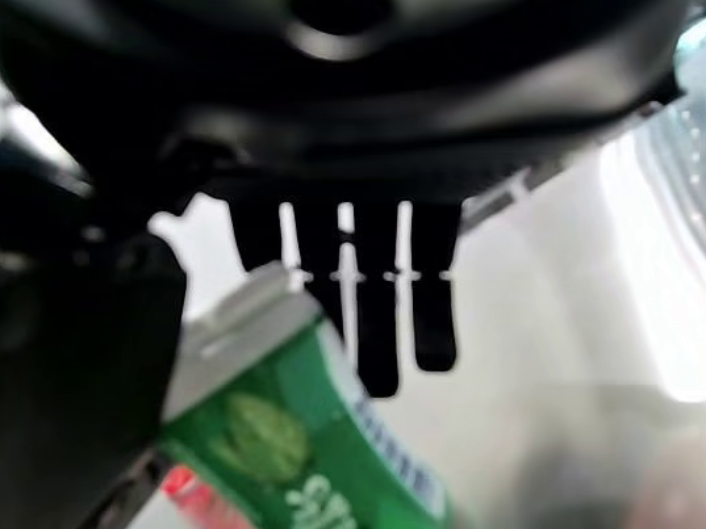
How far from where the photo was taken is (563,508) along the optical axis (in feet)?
0.47

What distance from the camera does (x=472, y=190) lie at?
8.0cm

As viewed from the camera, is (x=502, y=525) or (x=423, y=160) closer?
(x=423, y=160)

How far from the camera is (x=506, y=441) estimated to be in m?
0.17

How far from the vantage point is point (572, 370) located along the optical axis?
0.621 ft

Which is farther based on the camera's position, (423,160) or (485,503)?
(485,503)

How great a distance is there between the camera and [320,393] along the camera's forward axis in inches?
2.99

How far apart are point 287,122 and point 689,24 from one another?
60mm

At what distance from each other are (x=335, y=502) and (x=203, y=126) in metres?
0.07

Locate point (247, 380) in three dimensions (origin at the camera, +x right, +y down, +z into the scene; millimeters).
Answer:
(-20, 22, 74)

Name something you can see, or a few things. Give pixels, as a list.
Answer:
- can [324,475]

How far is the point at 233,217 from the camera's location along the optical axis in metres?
0.10

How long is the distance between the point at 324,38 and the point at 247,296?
49mm

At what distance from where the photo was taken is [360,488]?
0.242 feet

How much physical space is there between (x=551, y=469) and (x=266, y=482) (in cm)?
13.6

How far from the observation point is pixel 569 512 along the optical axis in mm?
141

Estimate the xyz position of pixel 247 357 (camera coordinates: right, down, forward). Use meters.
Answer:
(-0.020, 0.018, 0.075)

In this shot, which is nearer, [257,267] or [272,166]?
[272,166]
